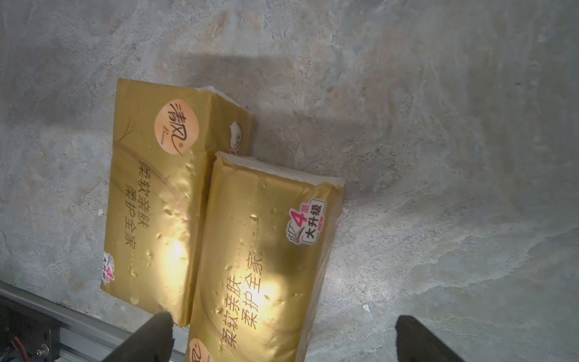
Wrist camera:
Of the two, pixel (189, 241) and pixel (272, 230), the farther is pixel (189, 241).
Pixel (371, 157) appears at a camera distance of 189 mm.
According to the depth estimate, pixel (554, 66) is 159 mm from the camera.
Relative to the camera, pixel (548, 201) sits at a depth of 161 mm.
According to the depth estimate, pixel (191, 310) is 163 mm from the camera.
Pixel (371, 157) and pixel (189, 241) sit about 148 mm from each other.
